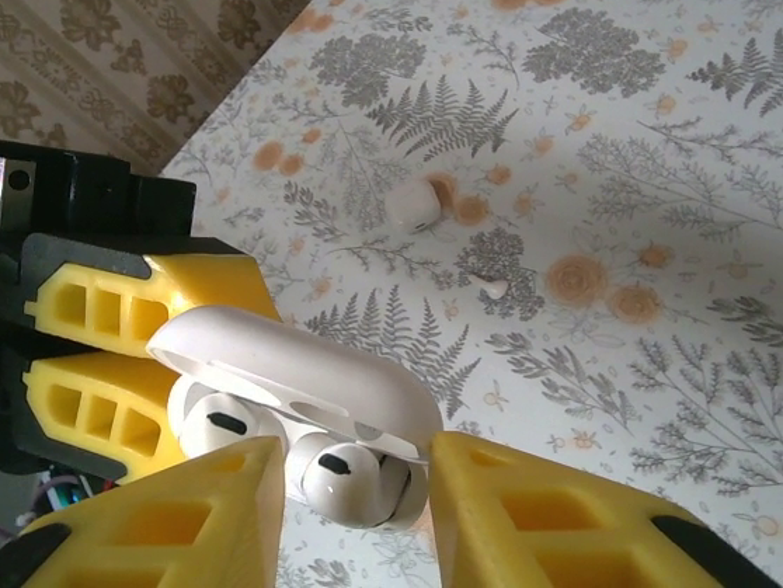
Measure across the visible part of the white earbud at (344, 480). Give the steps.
True size ~ 1.5 cm
Endpoints: (331, 519), (357, 445)
Apparent size = sqrt((357 - 331)**2 + (519 - 445)**2) = 78 px
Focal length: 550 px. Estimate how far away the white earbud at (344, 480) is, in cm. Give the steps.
Depth = focal length * true size / apparent size = 550 * 1.5 / 78 = 10.6 cm
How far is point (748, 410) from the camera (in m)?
0.313
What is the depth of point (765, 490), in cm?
29.3
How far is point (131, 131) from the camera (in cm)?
72.8
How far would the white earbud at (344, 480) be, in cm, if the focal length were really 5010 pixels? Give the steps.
Depth = focal length * true size / apparent size = 5010 * 1.5 / 78 = 96.3 cm
